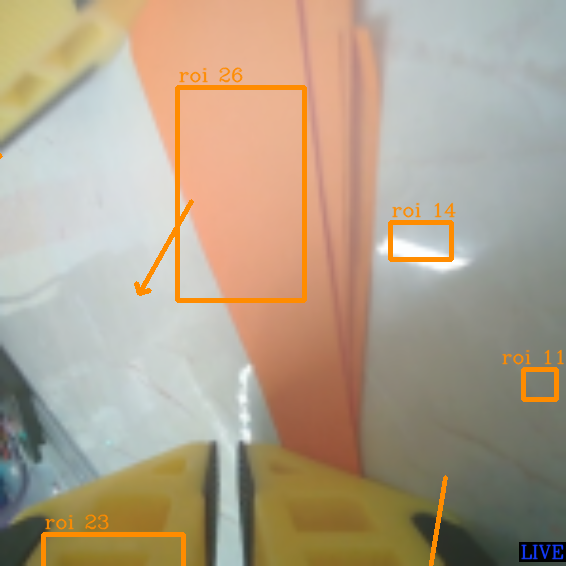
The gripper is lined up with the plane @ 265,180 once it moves 0 centimetres right and 6 centimetres up.
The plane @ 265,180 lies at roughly 7 centimetres from the camera.
